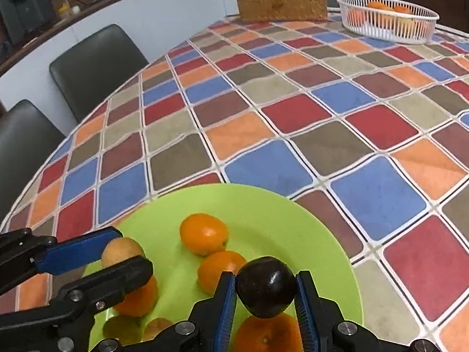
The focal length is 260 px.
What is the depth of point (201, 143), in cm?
28.9
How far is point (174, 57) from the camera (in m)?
0.531
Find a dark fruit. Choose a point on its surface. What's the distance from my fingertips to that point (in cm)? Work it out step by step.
Where the fingertips would meet: pixel (267, 280), depth: about 12.9 cm
Dark fruit: pixel (265, 292), depth: about 11.2 cm
Forward = object depth - fingertip depth = 11.2 - 12.9 = -1.7 cm
Right of the fingertips: about -0.1 cm
Down from the fingertips: about 0.1 cm
Distance = sqrt(forward^2 + right^2 + down^2) = sqrt((-1.7)^2 + (-0.1)^2 + 0.1^2) = 1.7 cm
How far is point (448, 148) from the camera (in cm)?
23.2
